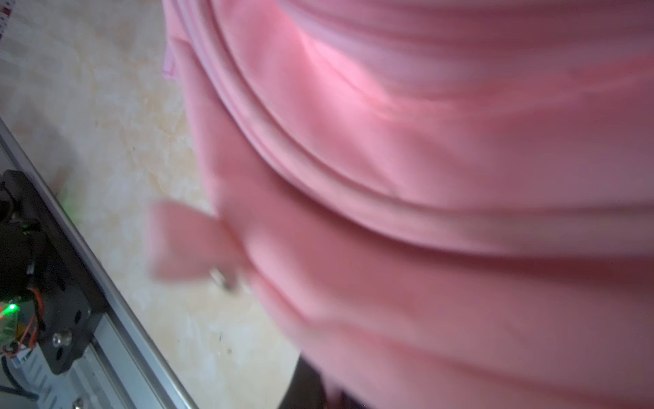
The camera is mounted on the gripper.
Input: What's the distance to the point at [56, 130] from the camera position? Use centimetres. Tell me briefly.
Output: Along the camera's viewing axis, the point at [56, 130] is 23 centimetres out.
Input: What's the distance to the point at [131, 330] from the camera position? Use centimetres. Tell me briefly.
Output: Along the camera's viewing axis, the point at [131, 330] is 17 centimetres out.
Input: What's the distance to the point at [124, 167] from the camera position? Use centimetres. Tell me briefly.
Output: Along the camera's viewing axis, the point at [124, 167] is 19 centimetres out.
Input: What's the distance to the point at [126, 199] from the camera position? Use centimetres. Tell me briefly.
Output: Along the camera's viewing axis, the point at [126, 199] is 19 centimetres out.
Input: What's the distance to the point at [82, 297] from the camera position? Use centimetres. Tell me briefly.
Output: Along the camera's viewing axis, the point at [82, 297] is 18 centimetres out.
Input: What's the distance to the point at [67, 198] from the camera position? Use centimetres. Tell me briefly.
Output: Along the camera's viewing axis, the point at [67, 198] is 22 centimetres out.
